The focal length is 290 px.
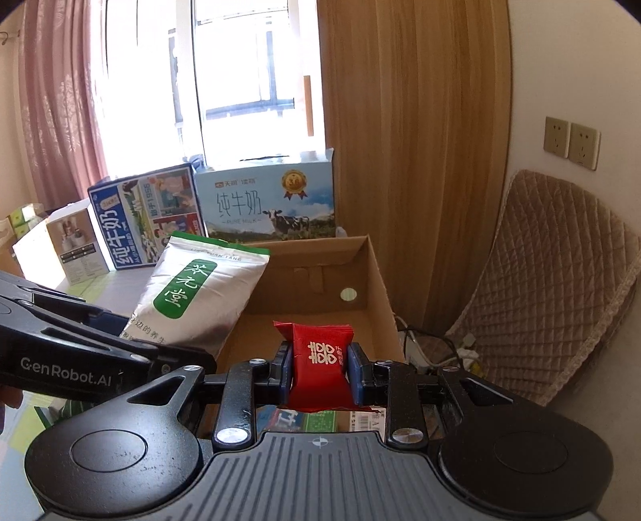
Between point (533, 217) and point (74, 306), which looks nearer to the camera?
point (74, 306)

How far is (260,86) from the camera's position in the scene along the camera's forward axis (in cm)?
233.8

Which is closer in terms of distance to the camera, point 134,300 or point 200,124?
point 134,300

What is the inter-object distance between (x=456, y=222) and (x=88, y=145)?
1791 millimetres

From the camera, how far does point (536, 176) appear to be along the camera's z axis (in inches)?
20.42

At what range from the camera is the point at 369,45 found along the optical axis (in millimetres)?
500

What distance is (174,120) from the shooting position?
5.548ft

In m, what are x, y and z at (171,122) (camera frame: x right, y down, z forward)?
(-1.013, -1.062, 1.680)

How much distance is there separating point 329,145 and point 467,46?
0.441 metres

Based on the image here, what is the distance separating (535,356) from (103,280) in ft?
3.346

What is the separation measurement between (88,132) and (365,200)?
1.562m

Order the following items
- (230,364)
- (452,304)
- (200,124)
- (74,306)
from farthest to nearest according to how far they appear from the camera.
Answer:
1. (200,124)
2. (452,304)
3. (230,364)
4. (74,306)

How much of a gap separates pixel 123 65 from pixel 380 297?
2.072 metres

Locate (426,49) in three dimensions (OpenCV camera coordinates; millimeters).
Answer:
(242, -517, 504)

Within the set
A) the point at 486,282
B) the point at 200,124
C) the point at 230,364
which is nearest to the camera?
the point at 230,364

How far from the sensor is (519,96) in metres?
0.534

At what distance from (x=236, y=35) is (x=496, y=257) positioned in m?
2.768

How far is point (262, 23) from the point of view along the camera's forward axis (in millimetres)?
1966

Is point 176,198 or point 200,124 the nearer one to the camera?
point 176,198

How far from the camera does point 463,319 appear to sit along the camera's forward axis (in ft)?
2.727

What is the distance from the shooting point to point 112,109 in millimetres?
1180

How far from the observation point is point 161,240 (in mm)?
604

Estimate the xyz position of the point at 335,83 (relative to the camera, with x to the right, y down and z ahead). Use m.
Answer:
(0.035, -0.414, 0.548)
